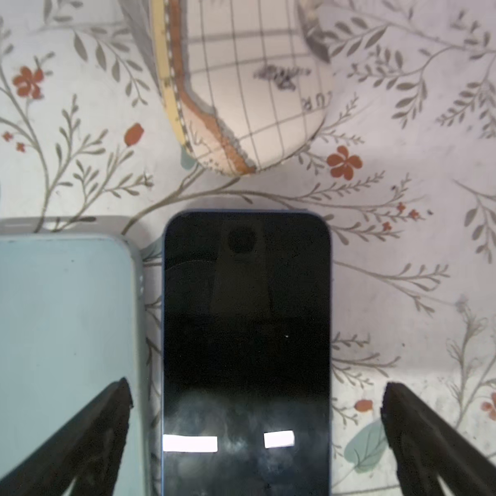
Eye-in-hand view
The horizontal and vertical correction to target the phone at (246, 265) is 6 millimeters to the left and 25 millimeters up.
To be level with the phone, the gripper must still advance 42 millimeters.
